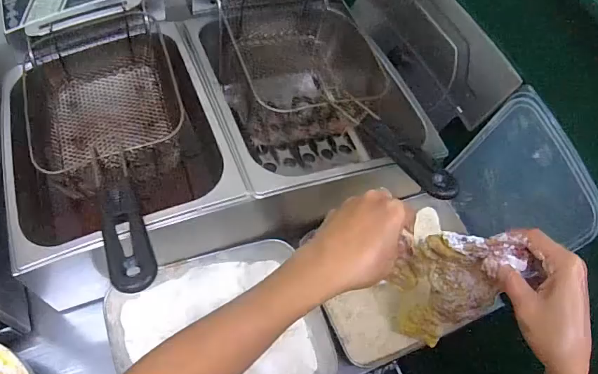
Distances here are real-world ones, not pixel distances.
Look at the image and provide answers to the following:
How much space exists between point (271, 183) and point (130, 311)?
24.3 centimetres

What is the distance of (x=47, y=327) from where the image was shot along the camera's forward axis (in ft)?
1.547

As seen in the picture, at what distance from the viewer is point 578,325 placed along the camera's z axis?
0.263 metres

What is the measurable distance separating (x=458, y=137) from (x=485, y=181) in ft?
0.253

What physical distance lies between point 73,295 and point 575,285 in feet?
1.842

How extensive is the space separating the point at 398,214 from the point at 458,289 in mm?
122

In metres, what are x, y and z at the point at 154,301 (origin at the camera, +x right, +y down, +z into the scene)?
(-0.184, 0.141, 0.513)

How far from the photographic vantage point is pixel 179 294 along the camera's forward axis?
1.720 feet

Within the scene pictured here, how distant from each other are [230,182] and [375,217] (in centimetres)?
18.6

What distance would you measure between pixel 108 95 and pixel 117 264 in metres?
0.371

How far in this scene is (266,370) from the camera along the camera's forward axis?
49.1 centimetres

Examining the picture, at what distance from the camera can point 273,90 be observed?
677mm

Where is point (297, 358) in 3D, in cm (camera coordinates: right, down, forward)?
(0.0, 21.4, 51.3)

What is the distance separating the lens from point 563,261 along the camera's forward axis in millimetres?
276

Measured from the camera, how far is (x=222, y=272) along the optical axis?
53.9 cm

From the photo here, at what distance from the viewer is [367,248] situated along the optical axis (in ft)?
1.040

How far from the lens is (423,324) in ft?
1.530

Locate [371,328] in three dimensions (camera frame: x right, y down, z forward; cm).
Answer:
(9.7, 18.1, 53.6)
